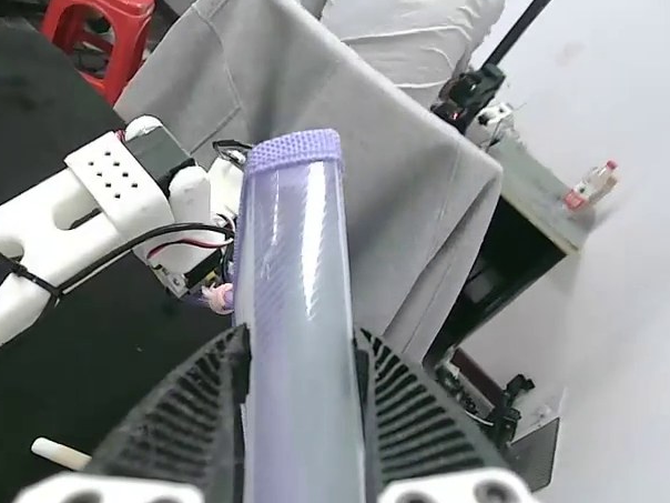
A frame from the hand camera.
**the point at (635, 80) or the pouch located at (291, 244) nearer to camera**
pouch located at (291, 244)

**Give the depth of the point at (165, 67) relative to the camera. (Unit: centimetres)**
66.3

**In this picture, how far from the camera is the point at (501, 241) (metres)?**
1.784

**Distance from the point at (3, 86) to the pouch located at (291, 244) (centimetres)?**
68.4

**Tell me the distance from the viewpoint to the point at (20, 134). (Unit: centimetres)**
59.9

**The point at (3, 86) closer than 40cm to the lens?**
No.

